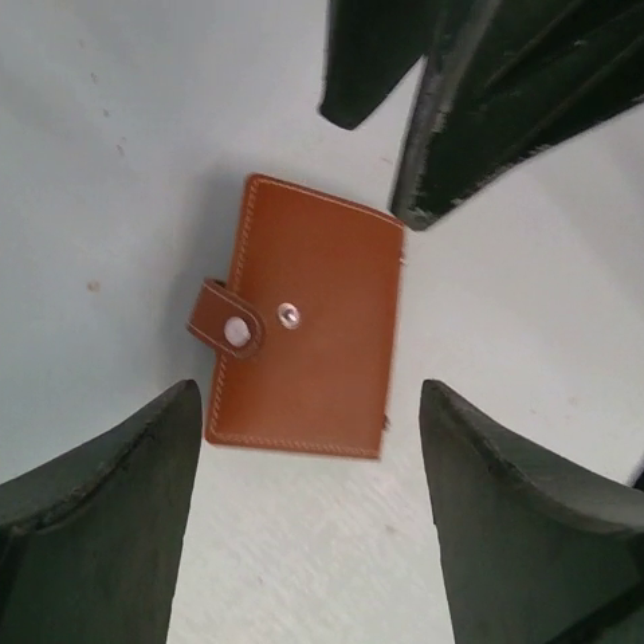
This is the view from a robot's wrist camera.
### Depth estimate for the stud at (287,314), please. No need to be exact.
I'd estimate 9 in.

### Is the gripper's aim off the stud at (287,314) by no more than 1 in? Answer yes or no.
no

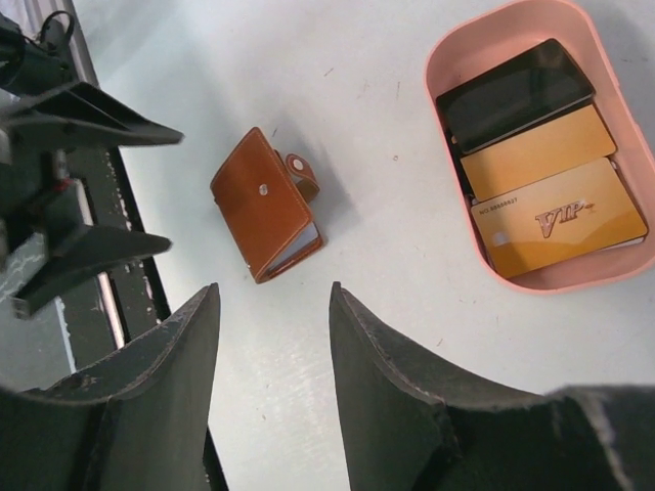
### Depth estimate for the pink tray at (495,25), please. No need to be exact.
I'd estimate 12 in.

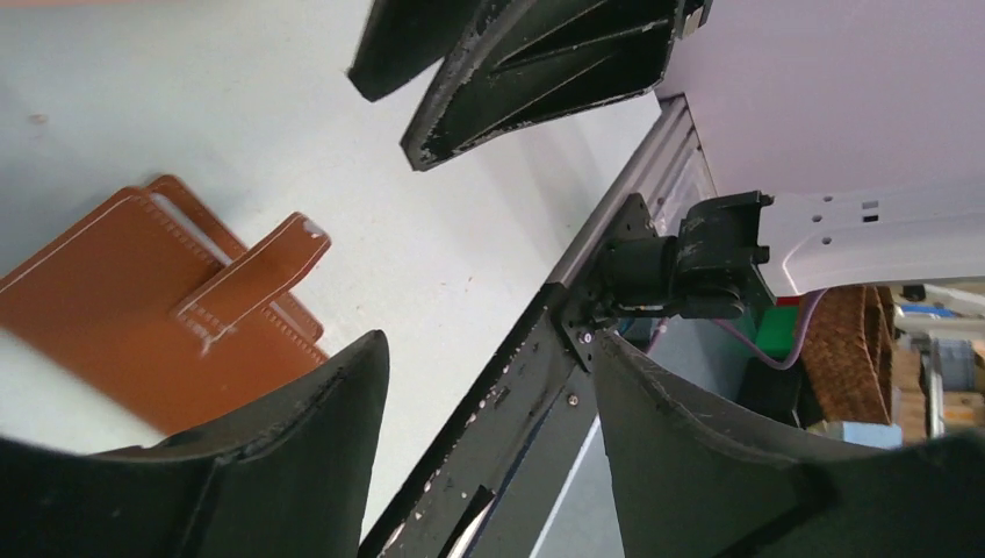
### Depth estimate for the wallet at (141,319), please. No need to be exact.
I'd estimate 7 in.

